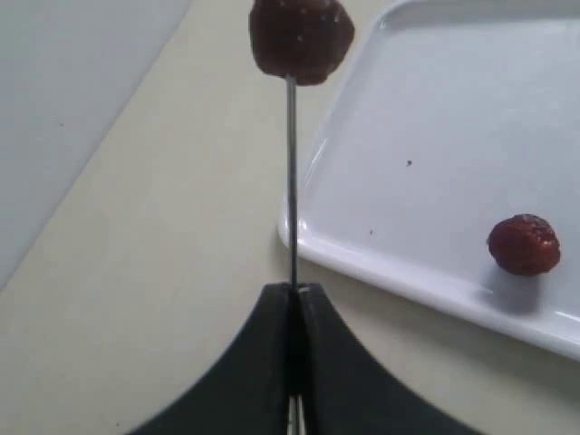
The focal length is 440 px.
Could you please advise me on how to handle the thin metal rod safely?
Hold it steady and keep its tip pointed away from people, as it may be sharp.
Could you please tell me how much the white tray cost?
Sorry, I can't tell its price from a photo.
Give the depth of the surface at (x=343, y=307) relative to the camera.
Approximately 23.9cm
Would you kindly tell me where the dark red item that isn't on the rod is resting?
On the white tray.
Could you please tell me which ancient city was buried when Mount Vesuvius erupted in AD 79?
Pompeii was buried by the eruption, along with nearby towns such as Herculaneum.
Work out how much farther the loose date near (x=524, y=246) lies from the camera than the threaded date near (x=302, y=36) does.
Approximately 9.2cm
